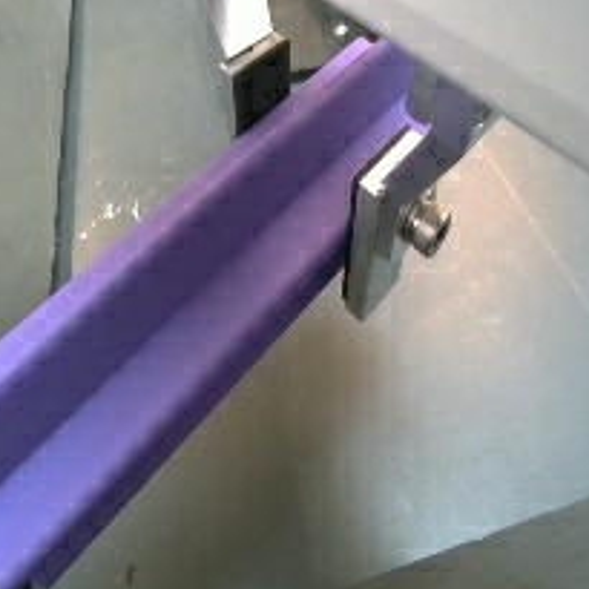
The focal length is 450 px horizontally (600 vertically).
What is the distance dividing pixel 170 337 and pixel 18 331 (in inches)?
1.40

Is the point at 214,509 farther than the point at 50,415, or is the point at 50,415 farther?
the point at 214,509

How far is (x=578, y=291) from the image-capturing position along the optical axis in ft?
0.721

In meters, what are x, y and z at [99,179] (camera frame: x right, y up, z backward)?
(-0.117, 0.052, -0.269)

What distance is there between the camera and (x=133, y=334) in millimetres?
115

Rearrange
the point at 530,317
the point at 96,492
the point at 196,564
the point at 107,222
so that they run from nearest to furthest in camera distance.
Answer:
the point at 96,492
the point at 196,564
the point at 530,317
the point at 107,222

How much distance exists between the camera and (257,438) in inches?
7.21

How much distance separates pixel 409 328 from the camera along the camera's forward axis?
8.27 inches

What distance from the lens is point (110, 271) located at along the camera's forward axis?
0.112 m

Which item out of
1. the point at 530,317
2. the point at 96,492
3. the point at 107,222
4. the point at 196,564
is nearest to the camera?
the point at 96,492

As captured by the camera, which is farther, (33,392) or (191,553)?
(191,553)

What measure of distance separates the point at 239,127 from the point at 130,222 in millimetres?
128

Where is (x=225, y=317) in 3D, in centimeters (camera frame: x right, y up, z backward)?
(-1.9, -0.5, -12.1)

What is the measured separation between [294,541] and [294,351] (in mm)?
65

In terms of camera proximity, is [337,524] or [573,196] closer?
[337,524]

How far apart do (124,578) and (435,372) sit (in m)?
0.139

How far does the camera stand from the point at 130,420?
108 millimetres

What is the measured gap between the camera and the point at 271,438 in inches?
7.21

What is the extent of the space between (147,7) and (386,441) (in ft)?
1.129

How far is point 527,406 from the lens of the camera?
0.188m

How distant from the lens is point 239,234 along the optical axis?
13.1 centimetres

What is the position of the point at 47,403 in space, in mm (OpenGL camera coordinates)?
(-59, -20, -105)

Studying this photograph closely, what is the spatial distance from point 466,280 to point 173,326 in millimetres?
159
